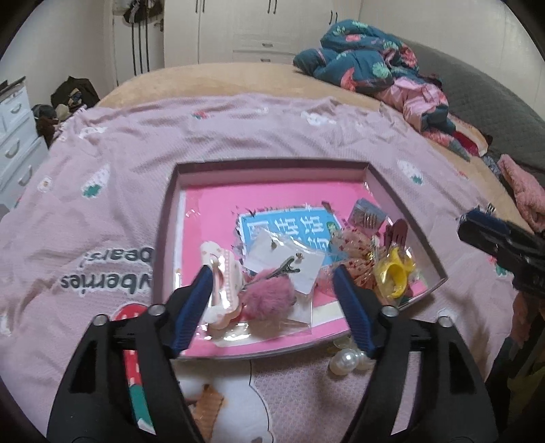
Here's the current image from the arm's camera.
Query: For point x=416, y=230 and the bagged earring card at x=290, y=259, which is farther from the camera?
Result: point x=416, y=230
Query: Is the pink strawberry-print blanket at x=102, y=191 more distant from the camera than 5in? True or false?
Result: true
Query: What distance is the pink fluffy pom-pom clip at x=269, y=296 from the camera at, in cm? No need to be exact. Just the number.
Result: 14
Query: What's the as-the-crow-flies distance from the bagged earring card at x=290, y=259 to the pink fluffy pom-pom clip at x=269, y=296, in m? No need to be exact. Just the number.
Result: 0.04
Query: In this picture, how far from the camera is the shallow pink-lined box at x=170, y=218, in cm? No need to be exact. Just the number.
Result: 21
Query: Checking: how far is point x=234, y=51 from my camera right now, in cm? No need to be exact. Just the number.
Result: 182
